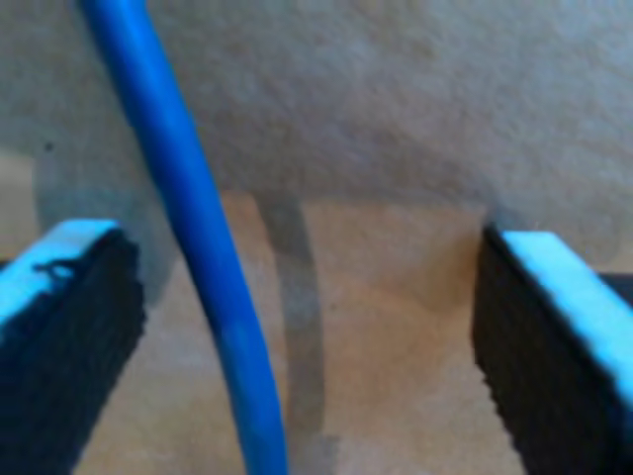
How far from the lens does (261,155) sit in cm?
11.1

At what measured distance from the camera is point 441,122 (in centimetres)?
10.8

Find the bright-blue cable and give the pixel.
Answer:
(197, 237)
